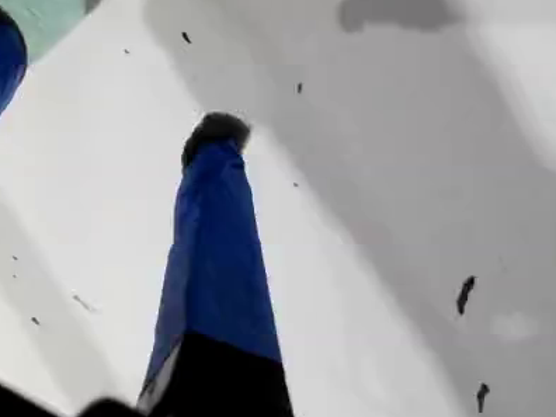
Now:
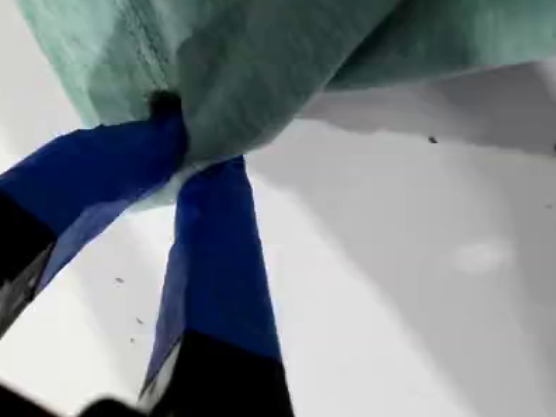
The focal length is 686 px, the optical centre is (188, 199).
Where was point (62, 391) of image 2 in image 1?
[5, 369]
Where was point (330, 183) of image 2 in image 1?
[124, 112]
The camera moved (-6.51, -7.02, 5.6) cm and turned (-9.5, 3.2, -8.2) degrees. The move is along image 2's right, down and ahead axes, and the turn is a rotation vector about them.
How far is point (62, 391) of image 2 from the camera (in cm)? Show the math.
In image 1: (5, 369)
Lens distortion: small
With the camera's turn undone = (5, 369) rotated by (9.5, -3.2, 8.2) degrees = (-46, 224)
Disparity in y = 224 - 391 = -167 px
Pixels from centre = 224 - 199 = 25 px
Depth = (focal length × move down - pixels from centre × move ahead) / disparity = (686 × (-7.02) - 25 × 5.6) / (-167) = (-4815.72 - 140) / (-167) = -4955.72 / (-167) = 29.7 cm
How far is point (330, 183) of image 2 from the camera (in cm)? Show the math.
In image 1: (124, 112)
Lens distortion: small
With the camera's turn undone = (124, 112) rotated by (9.5, -3.2, 8.2) degrees = (104, -19)
Disparity in x = 104 - 330 = -226 px
Pixels from centre = 104 - 188 = -84 px
Depth = (focal length × move right - pixels from centre × move ahead) / disparity = (686 × (-6.51) - (-84) × 5.6) / (-226) = (-4465.86 - (-470.4)) / (-226) = -3995.46 / (-226) = 17.7 cm
